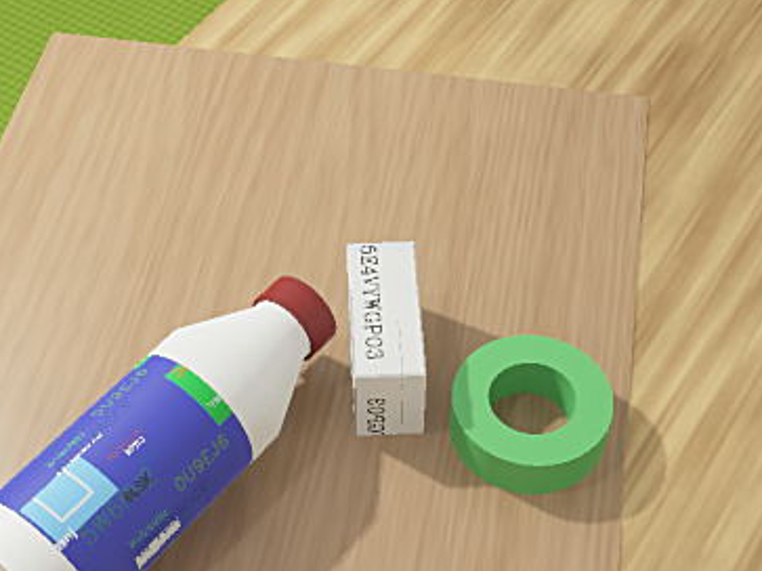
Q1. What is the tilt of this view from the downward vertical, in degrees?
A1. 41

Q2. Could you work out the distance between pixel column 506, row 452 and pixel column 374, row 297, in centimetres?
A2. 7.5

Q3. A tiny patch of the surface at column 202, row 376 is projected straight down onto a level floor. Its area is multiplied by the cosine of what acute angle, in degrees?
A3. 13

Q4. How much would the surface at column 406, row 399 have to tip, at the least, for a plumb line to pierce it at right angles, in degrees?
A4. 90

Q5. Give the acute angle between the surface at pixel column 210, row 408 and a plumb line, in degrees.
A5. 56

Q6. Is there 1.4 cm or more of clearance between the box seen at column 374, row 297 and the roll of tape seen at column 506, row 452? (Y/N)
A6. N.

